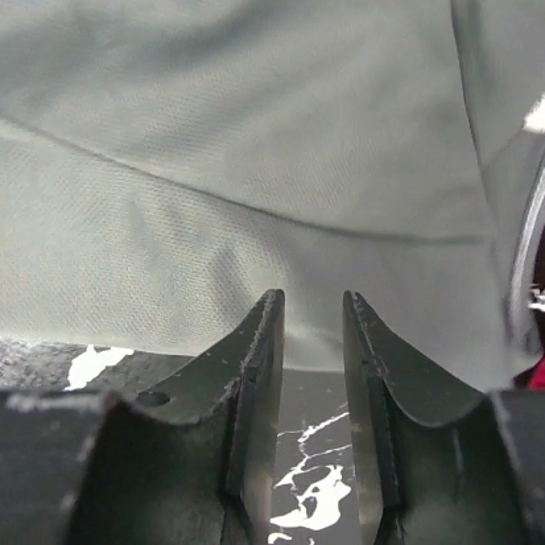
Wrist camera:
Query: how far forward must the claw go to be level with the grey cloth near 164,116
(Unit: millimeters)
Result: 55 millimeters
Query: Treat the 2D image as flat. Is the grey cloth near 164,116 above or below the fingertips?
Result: above
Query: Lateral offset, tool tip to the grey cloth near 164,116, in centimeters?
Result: 4.8 centimeters left
